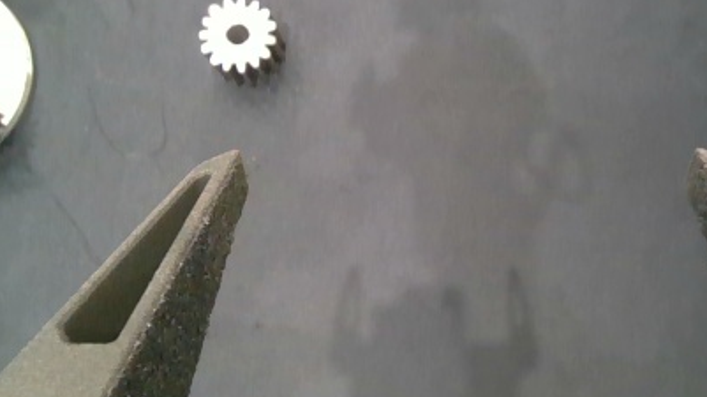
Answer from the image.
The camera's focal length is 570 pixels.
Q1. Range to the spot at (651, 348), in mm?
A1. It's roughly 358 millimeters from the lens.

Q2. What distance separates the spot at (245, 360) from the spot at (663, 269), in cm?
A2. Approximately 28.3 centimeters.

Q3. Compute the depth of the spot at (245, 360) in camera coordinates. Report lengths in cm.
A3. Its depth is about 38.2 centimeters.

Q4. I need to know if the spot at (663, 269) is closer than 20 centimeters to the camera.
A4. No.

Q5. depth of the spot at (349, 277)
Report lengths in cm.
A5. Roughly 38.2 centimeters.

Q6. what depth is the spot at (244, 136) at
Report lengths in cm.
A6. The depth is 40.0 centimeters.

